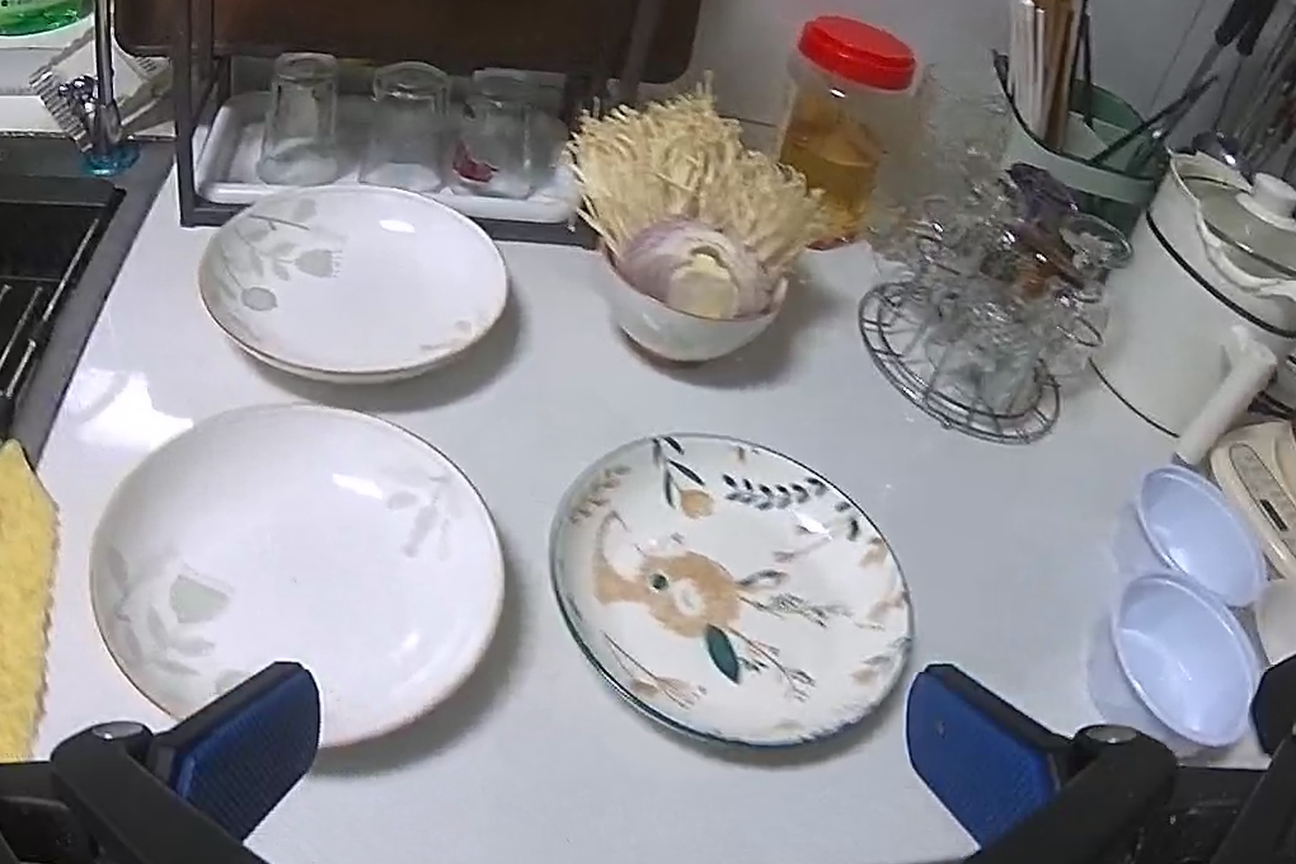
Question: Would a 30 centimeters gap between the fingers be too small for the floral plate at 719,581? Reply YES or NO.
Answer: NO

Question: With the gripper camera fixed, should the large white bowl at 346,283 be shifted right or left to centre it horizontally?
Answer: right

Question: In comparison with the floral plate at 719,581, is the large white bowl at 346,283 positioned left or right in the photo?
Answer: left

Question: Given the large white bowl at 346,283, is the floral plate at 719,581 down or up from it in the picture?
Answer: down

